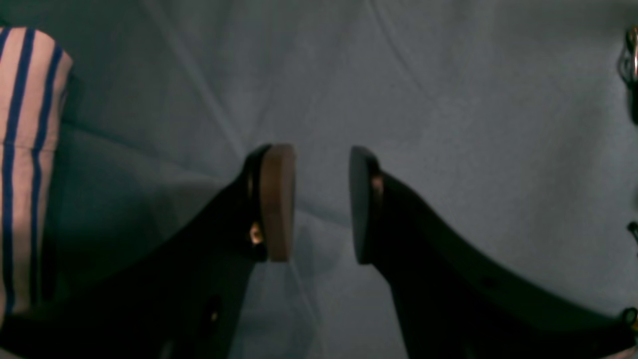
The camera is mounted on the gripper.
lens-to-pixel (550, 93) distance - 178 millimetres.
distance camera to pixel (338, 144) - 182 millimetres.
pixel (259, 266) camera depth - 187 millimetres.
